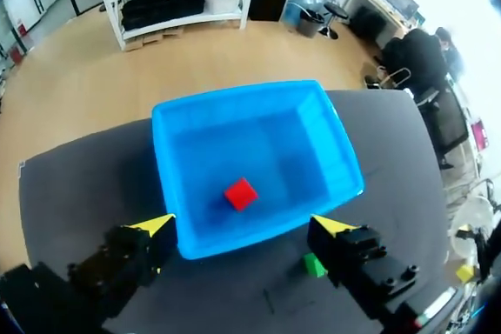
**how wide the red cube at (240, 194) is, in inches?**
To fit around the red cube at (240, 194), the fingers should spread 1.3 inches.

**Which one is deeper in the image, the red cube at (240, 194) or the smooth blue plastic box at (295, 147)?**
Looking at the smooth blue plastic box at (295, 147) and the red cube at (240, 194), the one further back is the smooth blue plastic box.

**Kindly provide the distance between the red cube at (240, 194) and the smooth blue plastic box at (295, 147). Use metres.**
Between the red cube at (240, 194) and the smooth blue plastic box at (295, 147), the distance is 0.119 metres.

